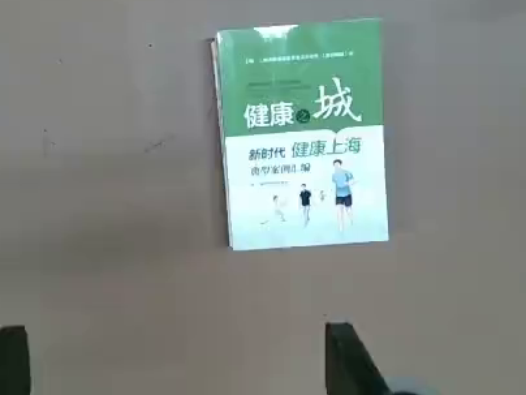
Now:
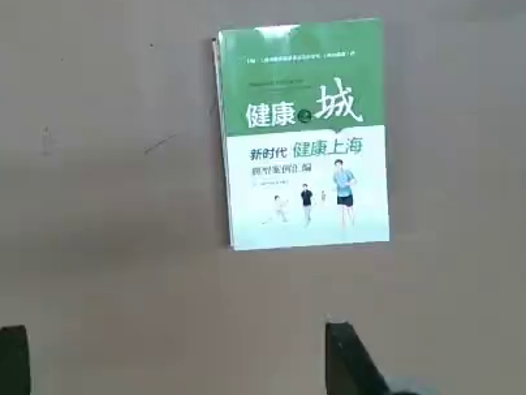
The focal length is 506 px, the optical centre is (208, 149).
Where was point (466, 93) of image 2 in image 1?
[465, 92]
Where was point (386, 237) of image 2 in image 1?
[385, 237]
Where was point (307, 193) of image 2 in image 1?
[306, 193]
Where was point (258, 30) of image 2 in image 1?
[257, 30]
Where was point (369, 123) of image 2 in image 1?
[367, 122]
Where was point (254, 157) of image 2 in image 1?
[253, 157]
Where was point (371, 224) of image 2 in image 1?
[370, 224]
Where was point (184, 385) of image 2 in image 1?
[183, 385]
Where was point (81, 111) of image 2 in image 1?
[80, 112]
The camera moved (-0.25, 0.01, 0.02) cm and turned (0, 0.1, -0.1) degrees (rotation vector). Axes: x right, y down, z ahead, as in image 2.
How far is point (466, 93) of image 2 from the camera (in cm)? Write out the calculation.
Same point in image 1: (465, 92)
Lens distortion: small
Corrected for the turn = (465, 92) rotated by (0, -0.1, 0.1) degrees = (464, 92)
Parallax in x = 464 - 466 = -2 px, too small to triangulate
Estimated depth ≈ 58.2 cm
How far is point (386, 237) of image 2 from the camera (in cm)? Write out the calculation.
Same point in image 1: (385, 237)
Lens distortion: small
Corrected for the turn = (385, 237) rotated by (0, -0.1, 0.1) degrees = (384, 237)
Parallax in x = 384 - 386 = -2 px, too small to triangulate
Estimated depth ≈ 55.6 cm
